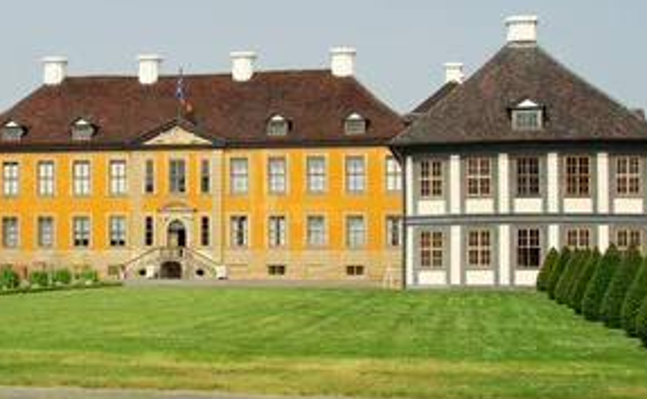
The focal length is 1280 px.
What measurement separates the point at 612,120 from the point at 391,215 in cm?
1789

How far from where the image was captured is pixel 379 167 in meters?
71.5

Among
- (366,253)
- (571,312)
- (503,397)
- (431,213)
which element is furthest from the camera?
(366,253)

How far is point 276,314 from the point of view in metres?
34.1

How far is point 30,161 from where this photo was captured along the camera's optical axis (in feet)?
247

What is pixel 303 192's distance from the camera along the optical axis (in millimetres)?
72461

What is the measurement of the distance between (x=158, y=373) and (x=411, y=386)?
3.78 metres

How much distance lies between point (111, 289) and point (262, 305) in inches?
546

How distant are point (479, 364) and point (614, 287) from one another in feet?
32.9

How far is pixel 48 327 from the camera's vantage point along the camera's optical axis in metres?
27.0

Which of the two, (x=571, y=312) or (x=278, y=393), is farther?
(x=571, y=312)

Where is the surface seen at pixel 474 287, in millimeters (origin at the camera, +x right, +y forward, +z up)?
(6384, 55400, -3739)

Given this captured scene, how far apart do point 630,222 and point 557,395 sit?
40.7 meters

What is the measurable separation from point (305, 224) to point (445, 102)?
17307mm

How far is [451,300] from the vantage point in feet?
143

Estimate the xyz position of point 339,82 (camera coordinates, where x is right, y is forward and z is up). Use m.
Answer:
(0.89, 74.62, 6.79)

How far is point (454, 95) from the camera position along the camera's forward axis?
5799cm

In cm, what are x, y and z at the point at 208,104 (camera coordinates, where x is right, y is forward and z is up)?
(-677, 7523, 558)

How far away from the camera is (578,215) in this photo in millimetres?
56116

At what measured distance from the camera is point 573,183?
5628 centimetres

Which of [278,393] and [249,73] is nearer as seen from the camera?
[278,393]

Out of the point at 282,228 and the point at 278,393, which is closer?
the point at 278,393

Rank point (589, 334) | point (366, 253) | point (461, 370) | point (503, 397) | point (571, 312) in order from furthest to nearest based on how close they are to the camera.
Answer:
1. point (366, 253)
2. point (571, 312)
3. point (589, 334)
4. point (461, 370)
5. point (503, 397)
